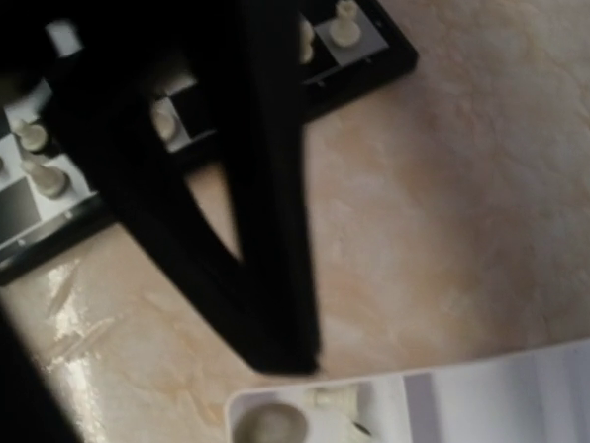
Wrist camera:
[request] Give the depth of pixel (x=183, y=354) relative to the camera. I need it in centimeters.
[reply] Around 25.8 cm.
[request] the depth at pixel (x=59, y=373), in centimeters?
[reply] Around 25.6 cm.
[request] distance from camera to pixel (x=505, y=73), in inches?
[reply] Around 11.7 in.
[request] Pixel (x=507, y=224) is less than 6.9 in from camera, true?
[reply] No.
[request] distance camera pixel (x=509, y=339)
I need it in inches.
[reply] Around 10.0 in.
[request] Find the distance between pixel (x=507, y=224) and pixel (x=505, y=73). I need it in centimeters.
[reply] Around 9.9 cm.
